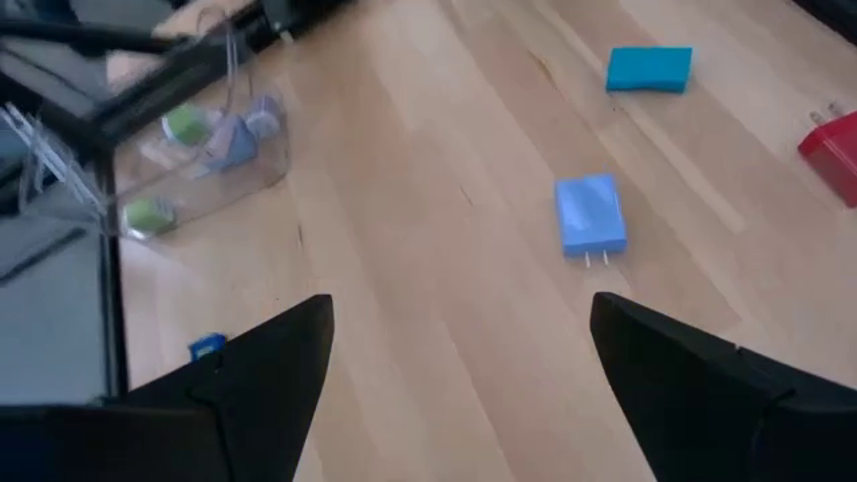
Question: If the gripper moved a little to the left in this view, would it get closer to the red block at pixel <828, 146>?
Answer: No

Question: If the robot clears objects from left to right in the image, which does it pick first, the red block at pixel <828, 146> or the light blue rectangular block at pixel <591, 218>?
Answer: The light blue rectangular block

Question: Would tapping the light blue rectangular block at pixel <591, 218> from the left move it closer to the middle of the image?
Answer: No

